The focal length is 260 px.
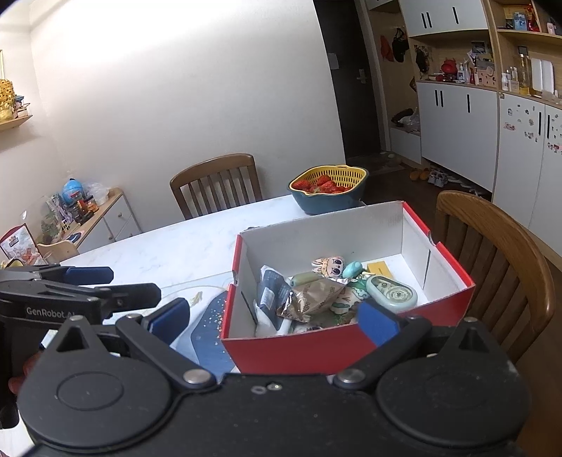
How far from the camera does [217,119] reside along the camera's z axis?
1228 millimetres

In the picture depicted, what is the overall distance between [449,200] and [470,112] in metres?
1.639

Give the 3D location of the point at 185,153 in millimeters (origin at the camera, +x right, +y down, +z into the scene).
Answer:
(-484, -462, 1287)

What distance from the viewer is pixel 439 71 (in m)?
1.776

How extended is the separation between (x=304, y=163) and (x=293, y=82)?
0.459 meters

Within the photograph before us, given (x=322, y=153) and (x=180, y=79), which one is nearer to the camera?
(x=180, y=79)

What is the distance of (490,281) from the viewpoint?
0.501m

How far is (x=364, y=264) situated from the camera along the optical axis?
0.448 metres

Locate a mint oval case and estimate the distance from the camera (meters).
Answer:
(392, 294), 0.315 meters

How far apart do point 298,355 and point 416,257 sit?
0.249m

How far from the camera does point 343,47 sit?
2360 mm

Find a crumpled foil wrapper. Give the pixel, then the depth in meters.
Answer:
(309, 299), 0.332 meters

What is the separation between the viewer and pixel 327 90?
122.9 centimetres

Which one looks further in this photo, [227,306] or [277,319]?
[277,319]

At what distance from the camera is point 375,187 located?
2.363m

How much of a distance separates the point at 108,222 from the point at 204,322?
3.304ft

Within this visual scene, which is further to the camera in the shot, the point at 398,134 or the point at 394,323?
the point at 398,134

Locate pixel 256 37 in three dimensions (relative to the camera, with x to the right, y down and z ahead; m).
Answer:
(-0.098, -1.027, 1.031)

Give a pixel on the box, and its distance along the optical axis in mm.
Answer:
(433, 289), 322 mm

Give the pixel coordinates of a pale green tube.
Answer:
(305, 278)

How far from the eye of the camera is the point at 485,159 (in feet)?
4.780
